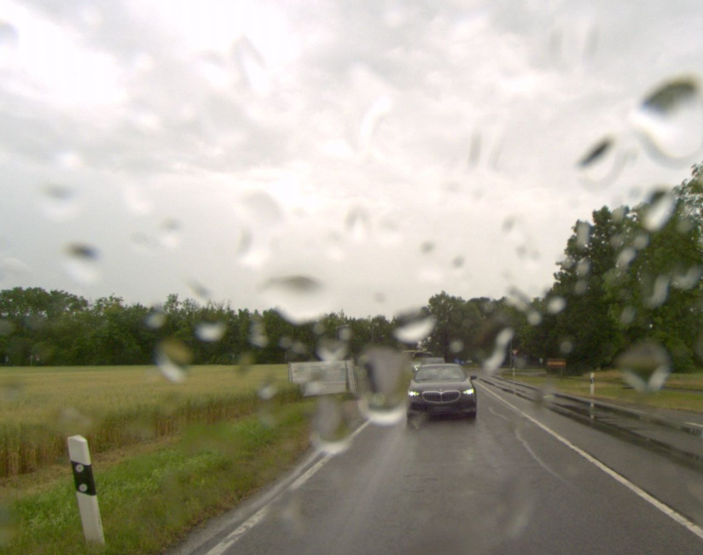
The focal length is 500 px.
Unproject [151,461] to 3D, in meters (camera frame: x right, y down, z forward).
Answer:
(-3.48, 3.29, 9.10)

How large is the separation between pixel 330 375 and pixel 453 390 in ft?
47.7

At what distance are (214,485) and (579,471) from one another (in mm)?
5040

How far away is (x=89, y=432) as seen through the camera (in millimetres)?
10915

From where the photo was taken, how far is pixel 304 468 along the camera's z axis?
26.0 feet

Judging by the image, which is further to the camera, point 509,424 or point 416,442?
point 509,424

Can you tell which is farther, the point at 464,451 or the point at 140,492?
the point at 464,451

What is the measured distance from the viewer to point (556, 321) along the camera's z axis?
2005 inches

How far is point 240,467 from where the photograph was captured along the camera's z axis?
741 cm

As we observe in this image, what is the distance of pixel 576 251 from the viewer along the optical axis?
37.1 m

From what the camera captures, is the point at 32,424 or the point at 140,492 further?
the point at 32,424

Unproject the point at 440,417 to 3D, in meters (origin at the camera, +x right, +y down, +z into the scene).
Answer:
(2.55, 3.94, 13.49)

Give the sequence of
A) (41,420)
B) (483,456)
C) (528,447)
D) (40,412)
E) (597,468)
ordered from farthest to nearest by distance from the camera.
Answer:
(40,412) > (41,420) > (528,447) > (483,456) > (597,468)

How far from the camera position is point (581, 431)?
396 inches

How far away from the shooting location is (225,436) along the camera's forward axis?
12.5 m

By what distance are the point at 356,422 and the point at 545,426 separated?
5.37m

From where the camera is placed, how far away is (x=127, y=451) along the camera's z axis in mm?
11531

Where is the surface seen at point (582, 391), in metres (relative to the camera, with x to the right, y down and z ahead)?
(12.44, 5.93, 24.52)

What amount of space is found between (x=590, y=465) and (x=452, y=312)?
70.8 metres

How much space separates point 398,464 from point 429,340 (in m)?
71.6

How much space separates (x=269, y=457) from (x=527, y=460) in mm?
4219

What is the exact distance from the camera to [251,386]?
21.7 m

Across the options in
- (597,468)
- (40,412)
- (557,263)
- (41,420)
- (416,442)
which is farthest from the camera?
(557,263)
